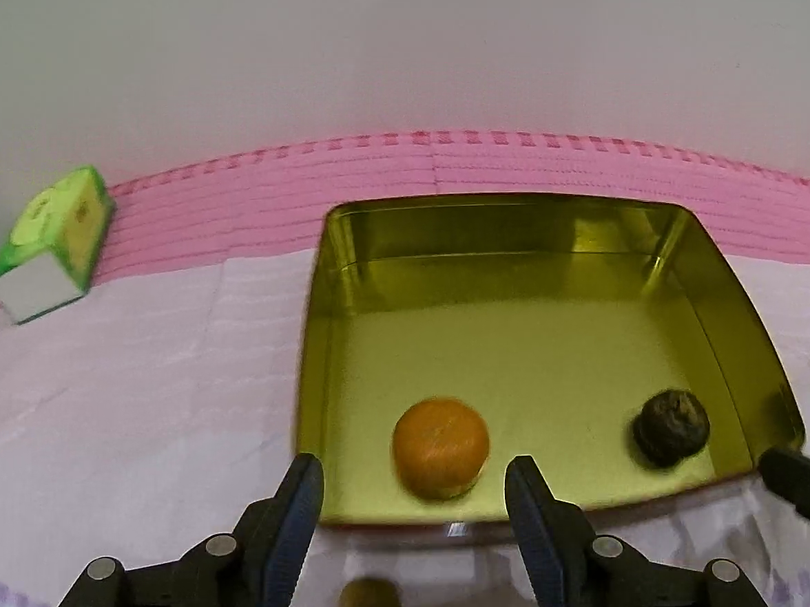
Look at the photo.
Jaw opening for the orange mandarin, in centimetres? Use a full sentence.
The orange mandarin is approximately 4.1 centimetres in width.
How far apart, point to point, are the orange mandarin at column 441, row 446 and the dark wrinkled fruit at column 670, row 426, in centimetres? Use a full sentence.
Measured point to point, the orange mandarin and the dark wrinkled fruit are 11.2 centimetres apart.
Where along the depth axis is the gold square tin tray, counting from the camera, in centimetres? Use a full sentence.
Along the camera's viewing axis, the gold square tin tray is 26.2 centimetres out.
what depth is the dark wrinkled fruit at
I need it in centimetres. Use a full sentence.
The range from the camera to the dark wrinkled fruit is 17.5 centimetres.
